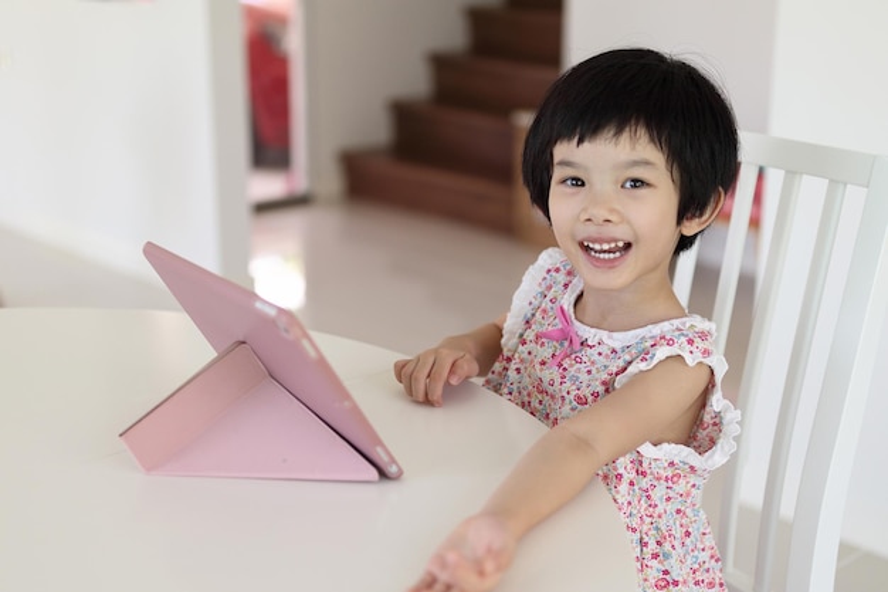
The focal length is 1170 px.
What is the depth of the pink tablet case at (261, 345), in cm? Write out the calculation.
Edge pixels: (121, 438), (381, 440)
Physical size ≈ 24.9 cm
Apparent size = √((381 − 121)² + (440 − 438)²) = 260 px
Distance from the camera = focal length × physical size / apparent size = 1170 × 24.9 / 260 = 112.0 cm
